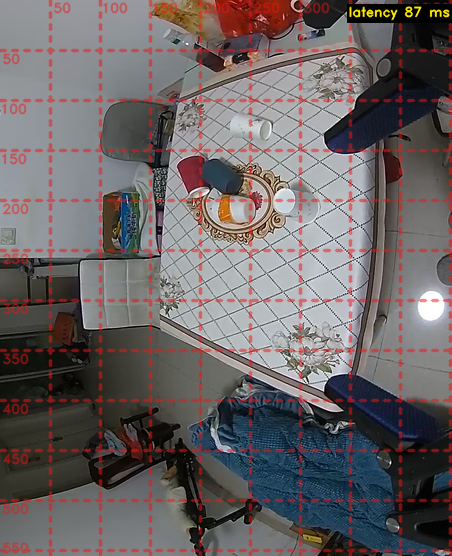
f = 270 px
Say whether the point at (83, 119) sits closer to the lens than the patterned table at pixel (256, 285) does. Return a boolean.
False
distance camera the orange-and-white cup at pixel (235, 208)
616 millimeters.
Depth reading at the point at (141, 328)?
2546 millimeters.
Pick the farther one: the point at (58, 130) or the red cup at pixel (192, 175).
The point at (58, 130).
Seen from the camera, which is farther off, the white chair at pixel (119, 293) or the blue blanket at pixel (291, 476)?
The white chair.
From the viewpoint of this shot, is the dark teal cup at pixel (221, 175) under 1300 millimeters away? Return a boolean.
True
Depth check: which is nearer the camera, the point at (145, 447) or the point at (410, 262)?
The point at (410, 262).
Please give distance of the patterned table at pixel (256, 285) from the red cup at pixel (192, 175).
349 millimeters.
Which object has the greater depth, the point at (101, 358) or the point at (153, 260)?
The point at (101, 358).
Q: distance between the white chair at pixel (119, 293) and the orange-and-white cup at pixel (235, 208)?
1059 millimeters.
